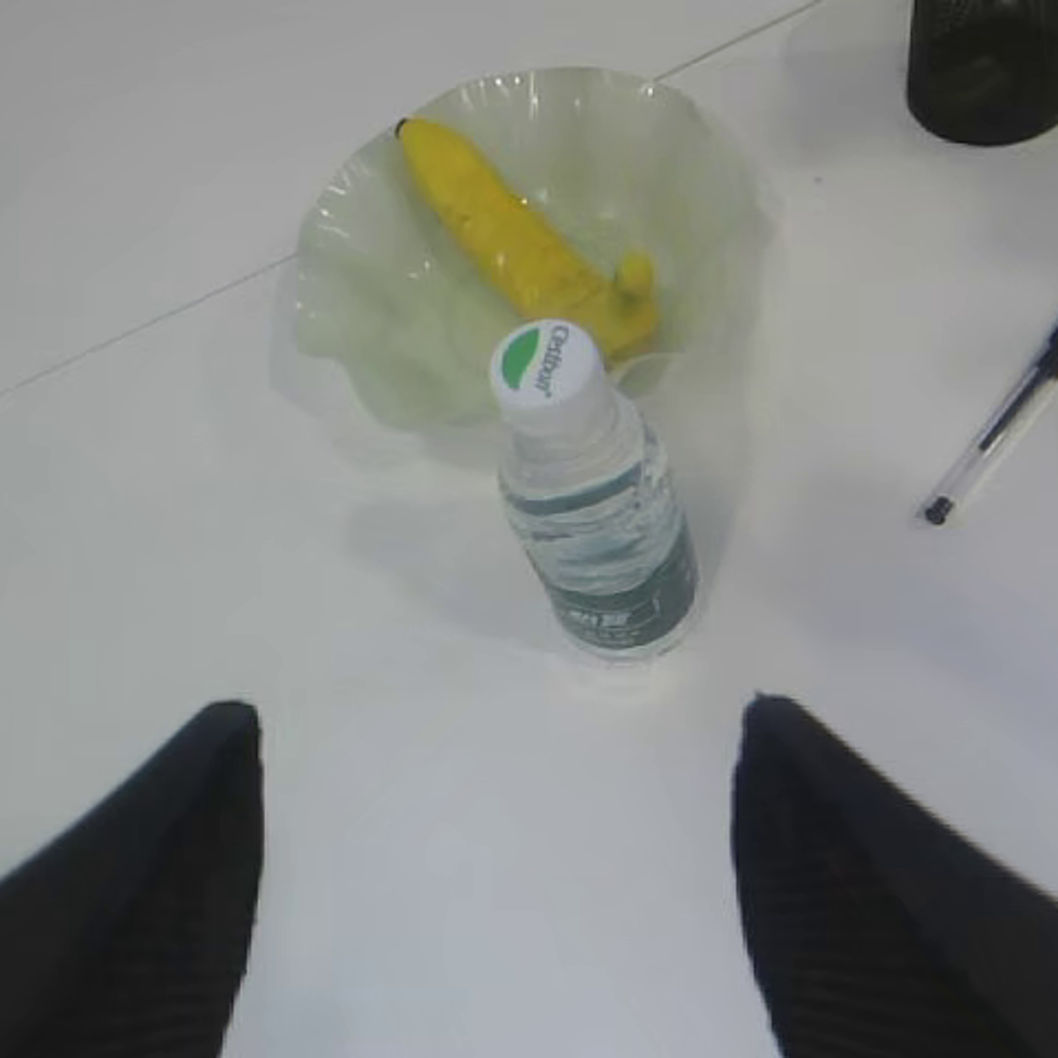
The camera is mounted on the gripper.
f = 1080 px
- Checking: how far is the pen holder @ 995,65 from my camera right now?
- About 48.7 cm from the camera.
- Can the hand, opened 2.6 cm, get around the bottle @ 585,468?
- No.
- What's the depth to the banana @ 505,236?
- Roughly 51.6 cm from the viewpoint.
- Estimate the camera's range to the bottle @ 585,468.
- Looks like 32.6 cm.
